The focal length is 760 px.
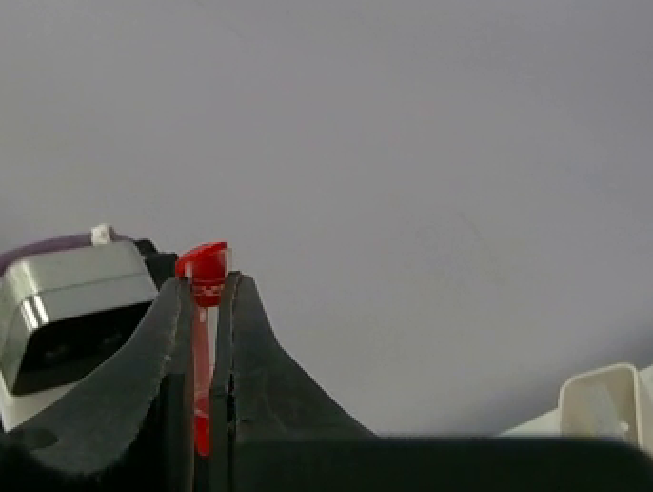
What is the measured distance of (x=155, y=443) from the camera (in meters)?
0.073

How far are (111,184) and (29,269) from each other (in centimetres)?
39.7

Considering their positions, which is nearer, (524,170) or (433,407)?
(524,170)

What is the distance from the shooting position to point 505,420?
0.700 m

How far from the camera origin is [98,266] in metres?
0.217

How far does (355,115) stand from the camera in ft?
1.907

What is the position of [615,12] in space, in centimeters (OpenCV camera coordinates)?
(21.0, -17.1, 56.4)

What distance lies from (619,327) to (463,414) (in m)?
0.152

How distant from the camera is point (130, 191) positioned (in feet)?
1.948

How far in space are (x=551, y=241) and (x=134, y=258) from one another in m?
0.474

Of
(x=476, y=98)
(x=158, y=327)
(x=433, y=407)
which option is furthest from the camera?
(x=433, y=407)

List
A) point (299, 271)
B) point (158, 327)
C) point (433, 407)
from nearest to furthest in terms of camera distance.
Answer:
point (158, 327) < point (299, 271) < point (433, 407)

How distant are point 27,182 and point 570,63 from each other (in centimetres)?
43.1

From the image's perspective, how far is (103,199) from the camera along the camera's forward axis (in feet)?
1.954

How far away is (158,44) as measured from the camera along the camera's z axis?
1.803 ft

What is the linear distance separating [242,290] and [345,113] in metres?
0.460

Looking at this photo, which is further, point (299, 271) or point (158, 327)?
point (299, 271)

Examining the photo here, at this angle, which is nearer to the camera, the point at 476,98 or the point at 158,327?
the point at 158,327

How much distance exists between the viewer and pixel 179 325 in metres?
0.115

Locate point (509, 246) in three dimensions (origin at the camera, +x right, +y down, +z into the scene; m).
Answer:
(0.146, 0.000, 0.633)

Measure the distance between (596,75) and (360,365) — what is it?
0.990 ft

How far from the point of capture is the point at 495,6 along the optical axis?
0.557m

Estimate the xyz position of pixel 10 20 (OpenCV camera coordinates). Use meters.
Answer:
(-0.238, -0.170, 0.535)
